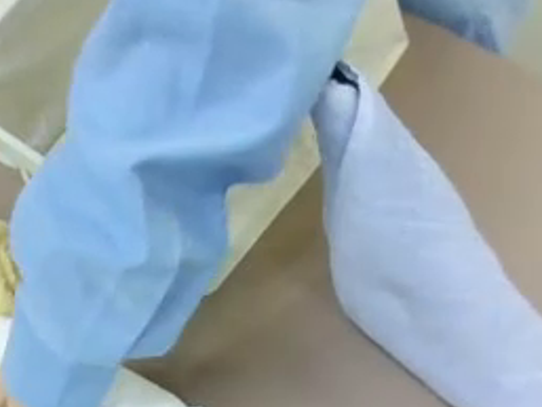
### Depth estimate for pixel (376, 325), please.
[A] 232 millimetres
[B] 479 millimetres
[B] 479 millimetres

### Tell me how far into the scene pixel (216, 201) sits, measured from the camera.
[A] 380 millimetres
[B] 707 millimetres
[A] 380 millimetres

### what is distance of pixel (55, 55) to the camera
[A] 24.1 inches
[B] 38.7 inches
[A] 24.1 inches

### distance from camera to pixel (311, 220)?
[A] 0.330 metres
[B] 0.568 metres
[B] 0.568 metres

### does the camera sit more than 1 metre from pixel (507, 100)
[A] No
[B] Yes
[A] No

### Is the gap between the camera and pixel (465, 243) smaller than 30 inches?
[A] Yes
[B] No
[A] Yes

